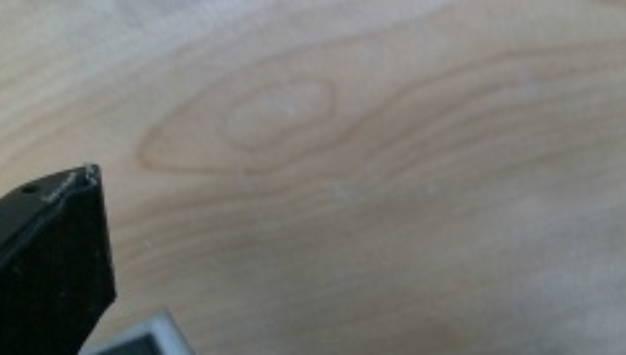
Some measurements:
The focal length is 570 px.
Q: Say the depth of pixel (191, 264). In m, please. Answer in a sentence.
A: The range from the camera to pixel (191, 264) is 0.127 m.
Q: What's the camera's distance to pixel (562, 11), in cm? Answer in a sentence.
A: Relative to the camera, pixel (562, 11) sits at a depth of 10.9 cm.
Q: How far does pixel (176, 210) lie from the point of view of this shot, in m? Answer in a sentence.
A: Along the camera's viewing axis, pixel (176, 210) is 0.125 m out.
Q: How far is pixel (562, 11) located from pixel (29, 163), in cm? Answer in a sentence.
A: The distance from pixel (562, 11) to pixel (29, 163) is 11.7 cm.
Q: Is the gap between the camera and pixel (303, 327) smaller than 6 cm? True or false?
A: False
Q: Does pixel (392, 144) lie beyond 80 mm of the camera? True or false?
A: True
